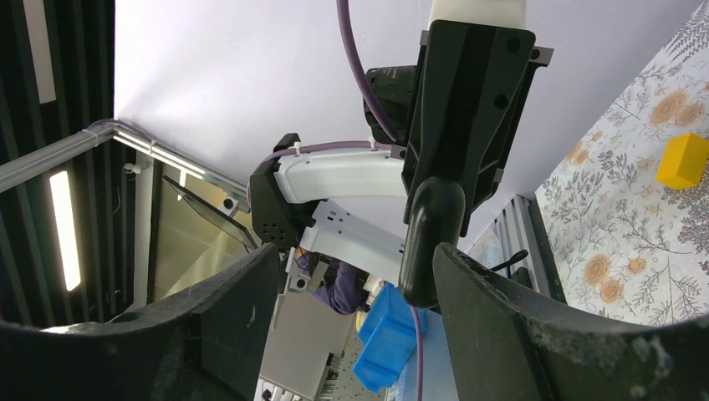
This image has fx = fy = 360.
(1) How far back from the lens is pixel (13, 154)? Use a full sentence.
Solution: Along the camera's viewing axis, pixel (13, 154) is 191.3 cm out.
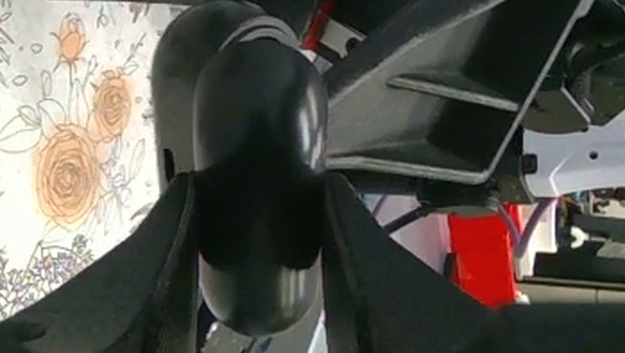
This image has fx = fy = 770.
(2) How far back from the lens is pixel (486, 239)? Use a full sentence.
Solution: Along the camera's viewing axis, pixel (486, 239) is 101.5 cm out.
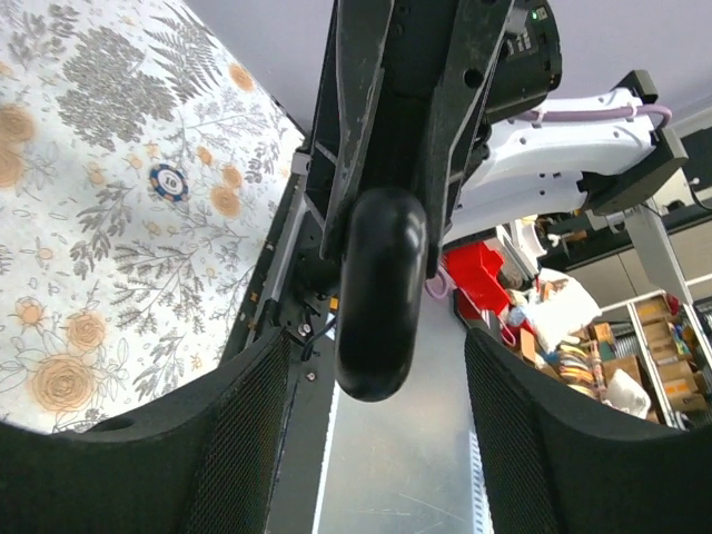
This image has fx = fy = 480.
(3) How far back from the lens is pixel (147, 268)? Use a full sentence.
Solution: Along the camera's viewing axis, pixel (147, 268) is 43.3 cm out.
